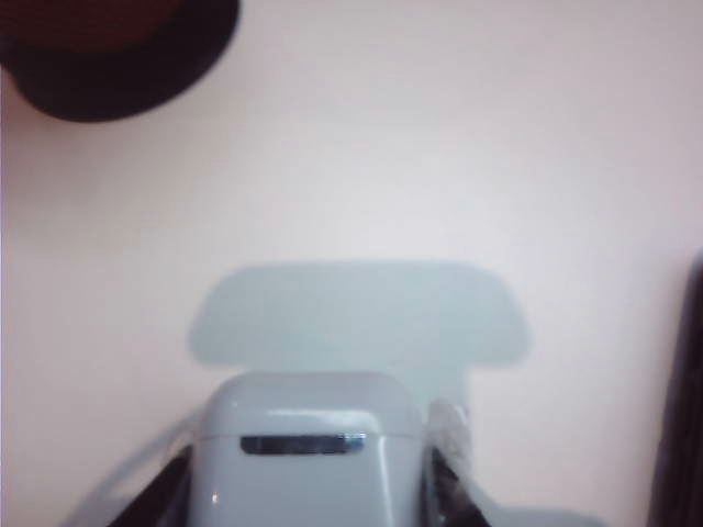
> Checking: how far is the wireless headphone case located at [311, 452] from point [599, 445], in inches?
around 2.6 inches
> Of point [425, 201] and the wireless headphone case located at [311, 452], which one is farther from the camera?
point [425, 201]
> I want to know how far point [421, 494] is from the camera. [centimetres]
around 9.2 centimetres
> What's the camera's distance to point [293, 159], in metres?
around 0.153 metres
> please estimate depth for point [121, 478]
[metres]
around 0.121 metres
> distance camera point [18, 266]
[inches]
around 5.8 inches
